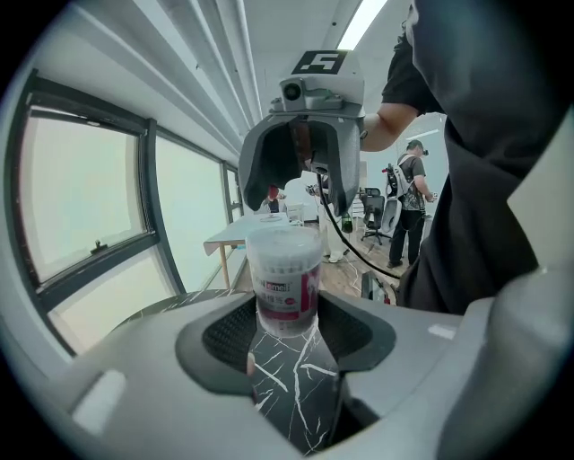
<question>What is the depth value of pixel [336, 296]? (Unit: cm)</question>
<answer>~9.4 cm.</answer>
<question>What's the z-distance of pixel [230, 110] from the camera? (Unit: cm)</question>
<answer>~106.4 cm.</answer>
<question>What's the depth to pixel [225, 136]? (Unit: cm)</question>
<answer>~158.3 cm.</answer>
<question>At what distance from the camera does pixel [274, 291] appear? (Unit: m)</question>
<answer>~0.088 m.</answer>
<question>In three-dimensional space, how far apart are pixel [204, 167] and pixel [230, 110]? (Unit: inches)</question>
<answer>~35.7 in.</answer>
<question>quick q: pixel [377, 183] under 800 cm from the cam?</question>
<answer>Yep.</answer>
